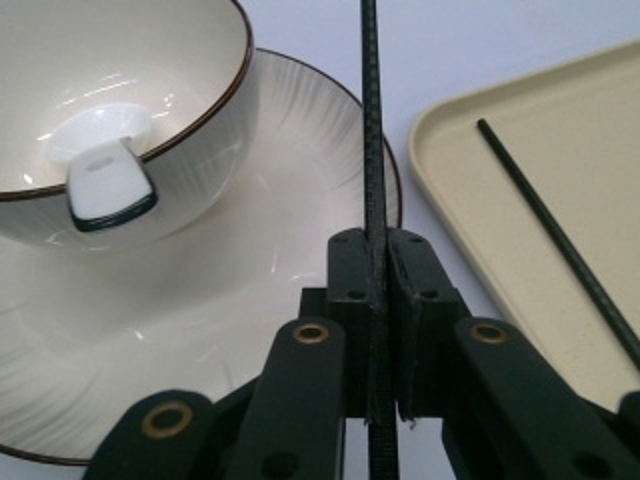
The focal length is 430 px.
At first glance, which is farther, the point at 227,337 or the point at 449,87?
the point at 449,87

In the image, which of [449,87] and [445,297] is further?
[449,87]

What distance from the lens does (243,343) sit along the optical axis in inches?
6.13

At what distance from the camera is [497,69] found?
0.779ft

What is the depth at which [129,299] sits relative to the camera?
0.17 meters

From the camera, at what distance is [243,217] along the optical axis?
184mm

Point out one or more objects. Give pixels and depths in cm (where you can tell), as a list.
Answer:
- black chopstick (369, 121)
- plate (327, 129): 19.4 cm

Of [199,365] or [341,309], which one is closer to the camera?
[341,309]

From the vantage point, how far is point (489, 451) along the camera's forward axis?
6.3cm

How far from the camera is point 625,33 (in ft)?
0.82

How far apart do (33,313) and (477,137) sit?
20.5 cm

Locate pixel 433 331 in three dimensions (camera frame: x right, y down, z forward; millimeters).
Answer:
(20, 16, 76)

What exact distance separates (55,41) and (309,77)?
10.2 centimetres

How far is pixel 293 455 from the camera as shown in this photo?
1.94 inches

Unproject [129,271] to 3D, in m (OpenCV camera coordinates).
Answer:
(-0.076, 0.012, 0.172)

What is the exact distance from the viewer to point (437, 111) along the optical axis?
20.5 centimetres

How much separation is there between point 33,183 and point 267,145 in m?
0.10
